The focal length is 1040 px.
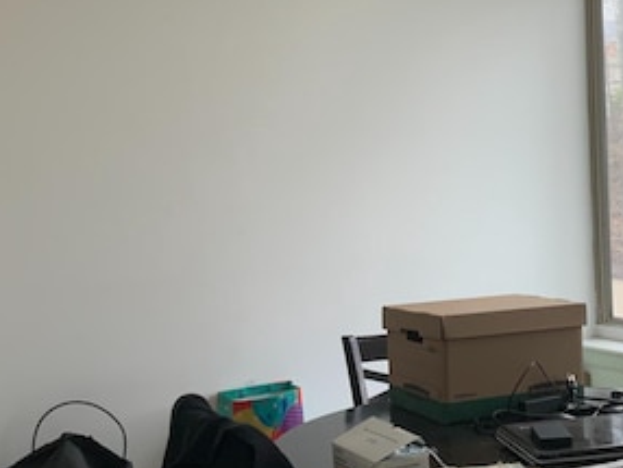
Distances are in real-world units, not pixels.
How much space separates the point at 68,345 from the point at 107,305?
0.17 meters

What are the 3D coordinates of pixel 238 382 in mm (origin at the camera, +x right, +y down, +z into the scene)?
(-242, 499, 3546)

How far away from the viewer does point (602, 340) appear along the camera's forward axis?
4.12 metres

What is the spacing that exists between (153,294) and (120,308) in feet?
0.37

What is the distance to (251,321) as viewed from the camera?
140 inches

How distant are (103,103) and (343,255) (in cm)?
98

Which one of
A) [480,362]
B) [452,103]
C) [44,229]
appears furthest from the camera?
[452,103]

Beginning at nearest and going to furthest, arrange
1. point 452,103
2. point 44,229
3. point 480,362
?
point 480,362 < point 44,229 < point 452,103

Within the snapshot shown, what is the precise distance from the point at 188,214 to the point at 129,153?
0.28 metres

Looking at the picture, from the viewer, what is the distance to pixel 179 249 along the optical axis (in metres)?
3.47

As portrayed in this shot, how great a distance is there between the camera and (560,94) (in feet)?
13.6

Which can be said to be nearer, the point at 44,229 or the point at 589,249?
the point at 44,229

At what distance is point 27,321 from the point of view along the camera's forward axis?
327 cm

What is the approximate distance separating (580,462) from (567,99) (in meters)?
2.37

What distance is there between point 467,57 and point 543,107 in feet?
1.34

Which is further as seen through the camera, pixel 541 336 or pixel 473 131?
pixel 473 131

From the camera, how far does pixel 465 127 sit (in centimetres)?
394

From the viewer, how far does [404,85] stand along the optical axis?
3.82m

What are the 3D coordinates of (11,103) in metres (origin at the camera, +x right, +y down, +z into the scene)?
(-0.91, -0.40, 3.25)

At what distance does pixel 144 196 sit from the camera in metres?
3.42

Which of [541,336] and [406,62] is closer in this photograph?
[541,336]

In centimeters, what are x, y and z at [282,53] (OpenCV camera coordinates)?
(-10, -63, 362)

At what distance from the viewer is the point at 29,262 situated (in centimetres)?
327
